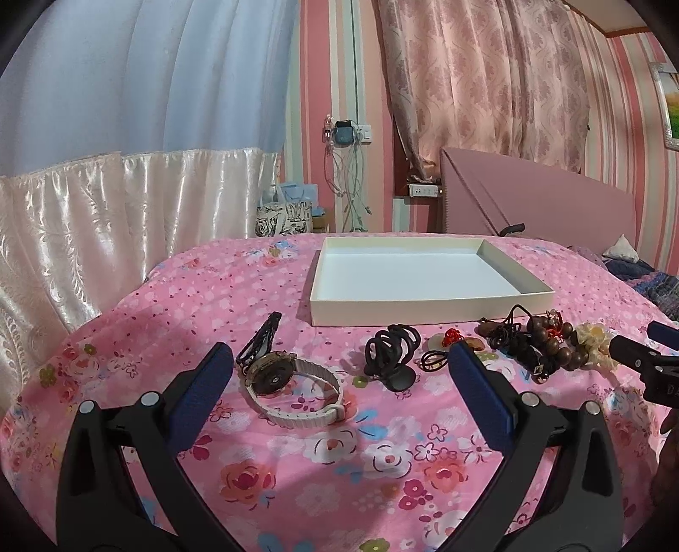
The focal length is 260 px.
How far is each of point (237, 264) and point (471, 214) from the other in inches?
43.41

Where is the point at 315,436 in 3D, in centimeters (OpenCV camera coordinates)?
(-1.7, 11.5, 16.2)

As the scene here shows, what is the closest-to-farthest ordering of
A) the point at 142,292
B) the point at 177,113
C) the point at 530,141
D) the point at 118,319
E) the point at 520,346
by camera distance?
the point at 520,346, the point at 118,319, the point at 142,292, the point at 177,113, the point at 530,141

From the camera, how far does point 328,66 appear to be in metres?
0.980

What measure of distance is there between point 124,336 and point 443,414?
0.338 metres

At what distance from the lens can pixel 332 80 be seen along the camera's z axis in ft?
3.319

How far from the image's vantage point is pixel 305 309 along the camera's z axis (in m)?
0.325

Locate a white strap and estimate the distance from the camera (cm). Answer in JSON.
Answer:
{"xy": [292, 393], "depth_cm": 20.1}

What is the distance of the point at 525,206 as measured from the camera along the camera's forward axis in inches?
43.52

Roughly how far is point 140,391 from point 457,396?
10.76 inches

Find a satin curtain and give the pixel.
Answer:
[105, 221]

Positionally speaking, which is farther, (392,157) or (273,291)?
(392,157)

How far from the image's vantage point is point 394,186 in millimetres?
1219

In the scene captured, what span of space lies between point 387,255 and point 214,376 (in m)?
0.434

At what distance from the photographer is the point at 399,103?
39.13 inches

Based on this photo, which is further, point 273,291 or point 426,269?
point 426,269

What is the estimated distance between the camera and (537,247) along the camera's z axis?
1.717 ft

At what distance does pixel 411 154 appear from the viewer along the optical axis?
1.125 m

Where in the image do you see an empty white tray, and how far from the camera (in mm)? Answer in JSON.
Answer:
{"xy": [428, 315], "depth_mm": 281}

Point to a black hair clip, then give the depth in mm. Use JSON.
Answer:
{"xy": [260, 342], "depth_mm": 206}

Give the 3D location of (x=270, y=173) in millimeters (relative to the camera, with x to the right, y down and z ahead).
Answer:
(-336, -498, 1188)
